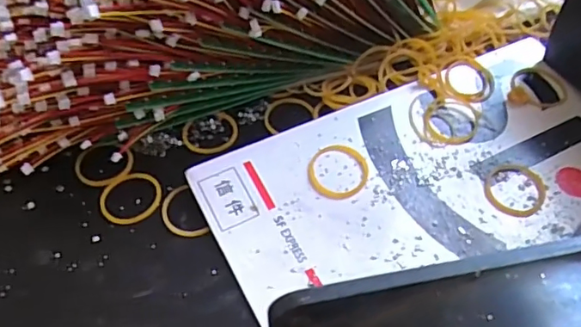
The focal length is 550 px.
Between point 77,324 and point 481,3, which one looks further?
point 481,3

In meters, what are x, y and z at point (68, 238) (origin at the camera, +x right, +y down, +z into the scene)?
(-0.108, 0.036, 0.265)

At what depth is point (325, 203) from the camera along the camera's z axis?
0.903ft

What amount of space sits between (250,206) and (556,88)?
0.656ft

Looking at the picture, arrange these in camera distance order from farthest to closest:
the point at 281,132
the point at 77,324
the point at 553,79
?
the point at 553,79 > the point at 281,132 > the point at 77,324

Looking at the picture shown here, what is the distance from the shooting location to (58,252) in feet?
0.85

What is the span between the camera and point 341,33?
312 millimetres

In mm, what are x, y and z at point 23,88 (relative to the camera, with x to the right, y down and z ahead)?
(-118, -33, 241)

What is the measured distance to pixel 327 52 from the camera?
0.32 metres

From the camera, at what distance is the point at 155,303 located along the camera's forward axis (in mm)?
247

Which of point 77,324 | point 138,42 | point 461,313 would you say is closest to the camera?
point 461,313

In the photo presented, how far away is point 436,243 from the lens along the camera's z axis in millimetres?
263

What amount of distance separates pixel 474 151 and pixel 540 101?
59 mm

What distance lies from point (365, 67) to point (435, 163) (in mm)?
75

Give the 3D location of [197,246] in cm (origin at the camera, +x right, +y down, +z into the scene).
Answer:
(-4.5, 4.0, 26.3)

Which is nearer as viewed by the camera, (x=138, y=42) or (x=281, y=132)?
(x=138, y=42)

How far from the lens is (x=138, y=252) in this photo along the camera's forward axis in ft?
0.86

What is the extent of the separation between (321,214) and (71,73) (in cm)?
13.6

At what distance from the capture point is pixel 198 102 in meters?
0.30

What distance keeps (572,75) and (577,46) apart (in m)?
0.02

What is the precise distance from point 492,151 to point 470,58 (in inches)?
2.70

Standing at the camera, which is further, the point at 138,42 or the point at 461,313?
the point at 138,42

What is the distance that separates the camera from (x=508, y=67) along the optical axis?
0.34 meters
